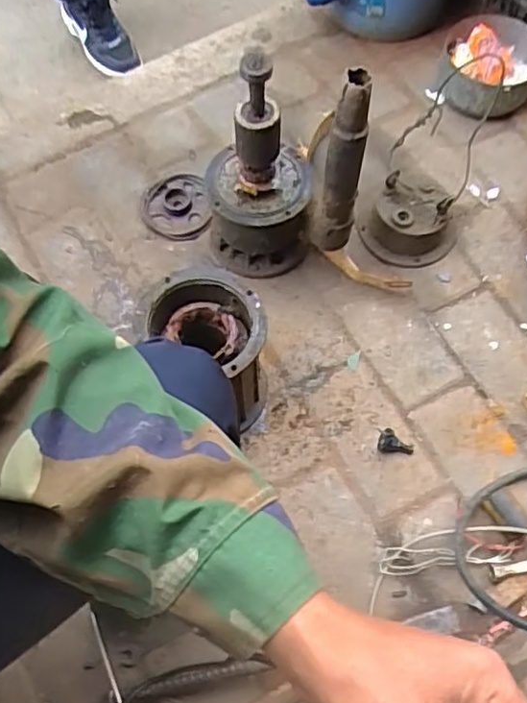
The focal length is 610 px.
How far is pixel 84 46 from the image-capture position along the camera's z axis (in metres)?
1.687

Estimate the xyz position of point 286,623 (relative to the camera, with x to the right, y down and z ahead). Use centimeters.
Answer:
(1.1, 12.5, 26.0)

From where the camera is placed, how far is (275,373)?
37.63 inches

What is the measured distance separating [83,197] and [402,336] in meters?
0.633

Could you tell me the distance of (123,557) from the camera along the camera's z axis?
0.305m

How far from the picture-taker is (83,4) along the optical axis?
1.653 metres

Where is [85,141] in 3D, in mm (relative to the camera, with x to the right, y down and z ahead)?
(-342, -392, 1242)

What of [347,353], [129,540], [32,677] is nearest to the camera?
[129,540]

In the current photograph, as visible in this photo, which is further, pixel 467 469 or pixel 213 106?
pixel 213 106

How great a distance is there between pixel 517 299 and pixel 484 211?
0.571 feet

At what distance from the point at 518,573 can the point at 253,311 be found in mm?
501

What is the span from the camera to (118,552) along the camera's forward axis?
0.304 meters

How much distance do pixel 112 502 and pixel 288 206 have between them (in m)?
0.720

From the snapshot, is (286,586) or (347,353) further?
(347,353)

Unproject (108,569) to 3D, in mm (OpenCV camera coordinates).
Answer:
(-82, 116, 307)

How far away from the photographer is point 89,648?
75.4 cm

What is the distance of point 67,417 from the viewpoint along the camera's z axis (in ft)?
0.984

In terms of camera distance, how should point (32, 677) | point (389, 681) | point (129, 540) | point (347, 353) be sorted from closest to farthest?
point (389, 681) → point (129, 540) → point (32, 677) → point (347, 353)

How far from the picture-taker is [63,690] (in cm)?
73.6

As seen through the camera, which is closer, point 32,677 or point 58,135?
point 32,677

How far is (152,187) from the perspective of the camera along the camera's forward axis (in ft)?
3.816

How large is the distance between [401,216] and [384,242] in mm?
51

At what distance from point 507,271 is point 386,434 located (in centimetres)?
37.3
